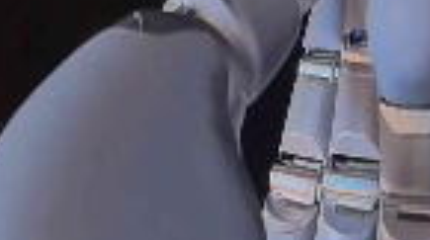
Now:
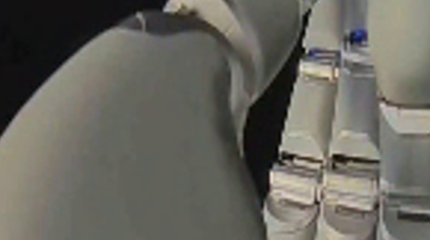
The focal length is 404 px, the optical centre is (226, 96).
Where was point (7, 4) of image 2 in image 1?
out of view
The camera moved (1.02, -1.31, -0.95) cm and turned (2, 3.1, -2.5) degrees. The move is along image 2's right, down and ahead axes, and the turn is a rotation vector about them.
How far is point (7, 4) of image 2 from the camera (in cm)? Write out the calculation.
Match in image 1: out of view, so can't triangulate
Estimated depth ~ 75.4 cm
